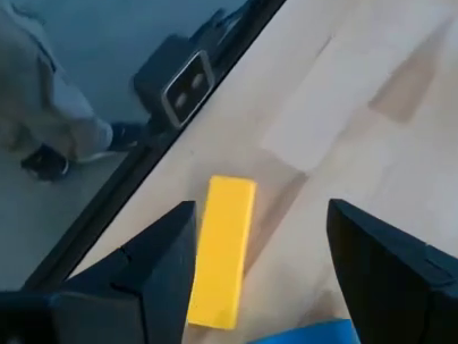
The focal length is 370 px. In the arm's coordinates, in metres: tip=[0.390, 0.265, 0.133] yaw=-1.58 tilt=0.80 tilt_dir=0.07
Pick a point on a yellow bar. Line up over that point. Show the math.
Yellow bar: pixel (220, 250)
Going straight down, the gripper lands at: (264, 272)
Gap right in the image ≈ -0.026 m
Gap up in the image ≈ 0.012 m
Image right, in the arm's axes = (cos(yaw), sin(yaw)) = (cos(-1.58), sin(-1.58)) = (-0.009, -1.000)
Image up, in the arm's axes = (-sin(yaw), cos(yaw)) = (1.000, -0.009)
Move = gap right × image right + gap up × image up = -0.026 × (-0.009, -1.000) + 0.012 × (1.000, -0.009) = (0.012, 0.026) m
New position = tip + move = (0.390, 0.265) + (0.012, 0.026) = (0.402, 0.291) m
Length of the move = √(0.012² + 0.026²) = 0.029 m
Lined up before the move (within 0.02 m)? 0.029 ≥ 0.02, so no
